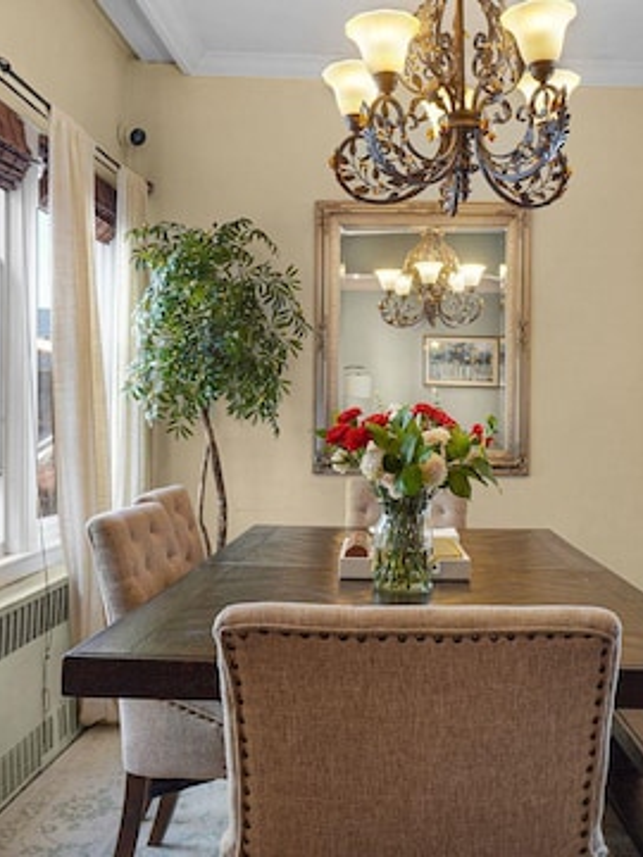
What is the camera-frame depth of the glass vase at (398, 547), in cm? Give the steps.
Edges: (402, 496), (402, 603)
Physical size parallel to the image plane ~ 22.8 cm
Size in the image = 603 - 496 = 107 px
Focal length ~ 850 px
Distance = focal length * physical size / size in the image = 850 * 22.8 / 107 = 181.1 cm
